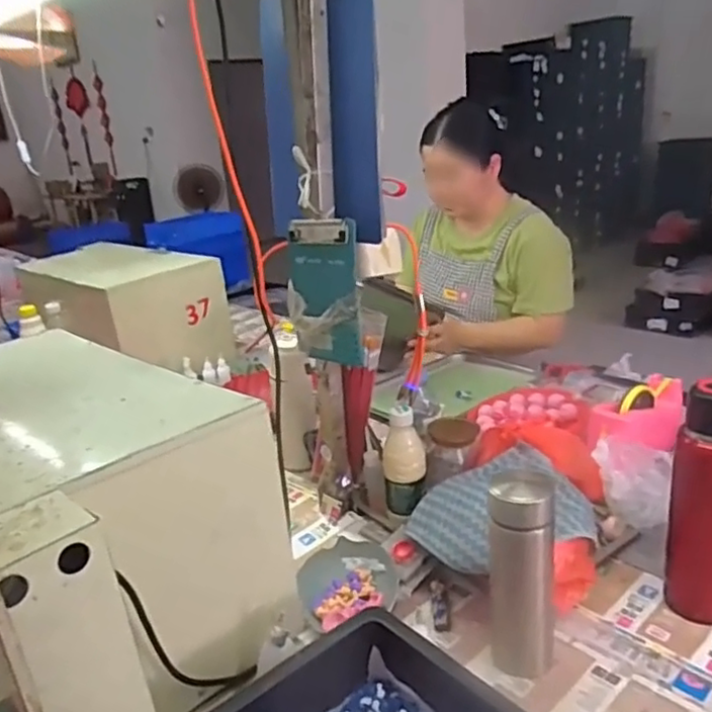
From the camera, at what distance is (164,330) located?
1.530 meters

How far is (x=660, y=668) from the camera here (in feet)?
2.221

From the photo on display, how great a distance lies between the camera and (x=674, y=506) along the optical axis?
0.723 m

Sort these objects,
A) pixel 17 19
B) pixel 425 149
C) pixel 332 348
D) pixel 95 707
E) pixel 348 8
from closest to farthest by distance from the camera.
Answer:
pixel 95 707 < pixel 348 8 < pixel 332 348 < pixel 17 19 < pixel 425 149

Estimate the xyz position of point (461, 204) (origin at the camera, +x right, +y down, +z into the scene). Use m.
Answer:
(0.241, -0.344, 1.503)

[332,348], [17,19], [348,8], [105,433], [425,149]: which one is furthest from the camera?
[425,149]

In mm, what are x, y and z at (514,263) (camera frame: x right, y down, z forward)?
(360, -211, 1502)

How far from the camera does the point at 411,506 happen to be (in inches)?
35.96

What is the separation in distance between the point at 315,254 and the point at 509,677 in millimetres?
536

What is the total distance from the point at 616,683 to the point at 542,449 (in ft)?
1.073

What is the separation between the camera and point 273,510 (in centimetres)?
71.1

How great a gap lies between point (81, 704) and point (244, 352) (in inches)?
49.46

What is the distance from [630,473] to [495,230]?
0.790 meters

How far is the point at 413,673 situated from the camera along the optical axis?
2.094ft

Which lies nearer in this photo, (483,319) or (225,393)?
(225,393)

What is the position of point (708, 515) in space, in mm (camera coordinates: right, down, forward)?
(374, 169, 700)

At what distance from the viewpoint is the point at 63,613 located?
0.474 m

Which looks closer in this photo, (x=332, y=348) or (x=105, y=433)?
(x=105, y=433)

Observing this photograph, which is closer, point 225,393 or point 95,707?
point 95,707

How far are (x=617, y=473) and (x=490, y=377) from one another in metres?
0.501

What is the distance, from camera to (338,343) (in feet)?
2.856

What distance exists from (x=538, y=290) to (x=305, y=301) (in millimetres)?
805

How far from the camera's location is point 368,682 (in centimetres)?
65.4
